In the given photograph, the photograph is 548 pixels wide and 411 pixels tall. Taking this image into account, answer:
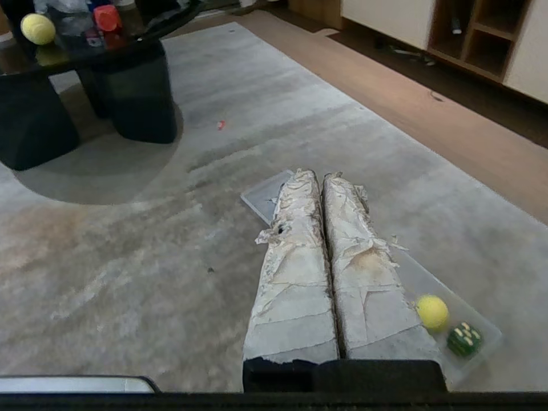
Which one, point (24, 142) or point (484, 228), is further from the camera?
point (24, 142)

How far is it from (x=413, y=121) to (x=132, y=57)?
96.2cm

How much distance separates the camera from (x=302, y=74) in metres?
1.67

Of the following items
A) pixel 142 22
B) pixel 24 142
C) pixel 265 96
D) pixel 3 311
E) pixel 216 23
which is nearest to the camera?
pixel 3 311

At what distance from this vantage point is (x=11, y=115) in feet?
3.76

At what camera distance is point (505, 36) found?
1.17 m

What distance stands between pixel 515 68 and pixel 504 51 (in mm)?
142

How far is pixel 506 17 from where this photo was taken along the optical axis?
119.1 centimetres

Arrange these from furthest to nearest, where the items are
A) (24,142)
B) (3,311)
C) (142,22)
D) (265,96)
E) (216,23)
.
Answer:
(216,23) > (265,96) > (24,142) > (142,22) > (3,311)

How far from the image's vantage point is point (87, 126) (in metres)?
1.45

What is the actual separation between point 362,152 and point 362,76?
1.935 ft

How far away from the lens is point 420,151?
3.875 ft

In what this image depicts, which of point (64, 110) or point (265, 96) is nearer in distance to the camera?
point (64, 110)

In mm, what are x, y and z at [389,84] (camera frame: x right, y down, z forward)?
(493, -520, 1546)

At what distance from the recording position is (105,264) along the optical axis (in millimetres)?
949

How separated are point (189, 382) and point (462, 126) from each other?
46.73 inches

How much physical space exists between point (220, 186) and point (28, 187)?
0.63 meters

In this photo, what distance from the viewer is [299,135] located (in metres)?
1.30

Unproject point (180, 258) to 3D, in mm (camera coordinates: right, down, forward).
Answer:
(-238, 136, 940)

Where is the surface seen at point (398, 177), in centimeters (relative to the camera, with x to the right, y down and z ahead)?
(37.6, -8.4, 109.4)

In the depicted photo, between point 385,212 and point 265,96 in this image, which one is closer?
point 385,212

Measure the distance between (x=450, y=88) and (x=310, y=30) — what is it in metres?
0.94

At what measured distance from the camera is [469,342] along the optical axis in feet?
2.19
